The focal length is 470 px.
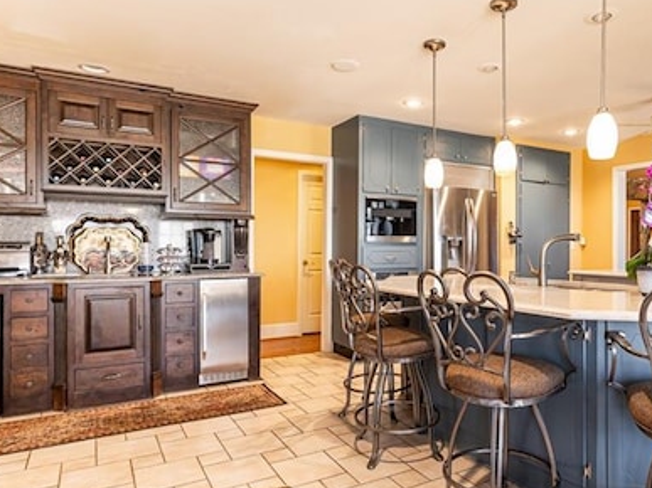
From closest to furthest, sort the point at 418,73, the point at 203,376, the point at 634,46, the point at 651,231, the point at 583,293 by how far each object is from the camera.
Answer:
the point at 651,231 < the point at 583,293 < the point at 634,46 < the point at 418,73 < the point at 203,376

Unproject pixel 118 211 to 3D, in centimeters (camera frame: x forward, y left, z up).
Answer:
(450, 175, 29)

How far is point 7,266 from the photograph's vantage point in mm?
4008

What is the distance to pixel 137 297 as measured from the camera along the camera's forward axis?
3900mm

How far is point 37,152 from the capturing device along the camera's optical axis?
3.96 metres

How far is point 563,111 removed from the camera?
4333 millimetres

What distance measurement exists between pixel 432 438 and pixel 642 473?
3.76 ft

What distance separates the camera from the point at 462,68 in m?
3.35

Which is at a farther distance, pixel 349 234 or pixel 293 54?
pixel 349 234

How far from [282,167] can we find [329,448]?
4137mm

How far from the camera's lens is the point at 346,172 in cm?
497

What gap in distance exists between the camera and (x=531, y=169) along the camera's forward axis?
566 centimetres

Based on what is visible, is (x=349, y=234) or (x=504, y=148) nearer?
(x=504, y=148)

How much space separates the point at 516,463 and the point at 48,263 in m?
3.82

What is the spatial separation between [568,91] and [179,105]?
11.0 ft

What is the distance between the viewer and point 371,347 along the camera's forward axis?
8.56 feet

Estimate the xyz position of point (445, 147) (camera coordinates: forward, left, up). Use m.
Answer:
(5.16, -1.37, 1.09)

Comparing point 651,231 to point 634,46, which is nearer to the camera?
point 651,231

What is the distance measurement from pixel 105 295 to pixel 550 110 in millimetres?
4171

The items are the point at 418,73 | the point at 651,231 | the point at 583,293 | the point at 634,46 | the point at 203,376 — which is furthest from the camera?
the point at 203,376

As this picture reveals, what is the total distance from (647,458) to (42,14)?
3.77 meters

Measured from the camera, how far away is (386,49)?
3118 mm

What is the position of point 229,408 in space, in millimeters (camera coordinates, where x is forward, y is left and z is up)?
(3651, 671, -1211)
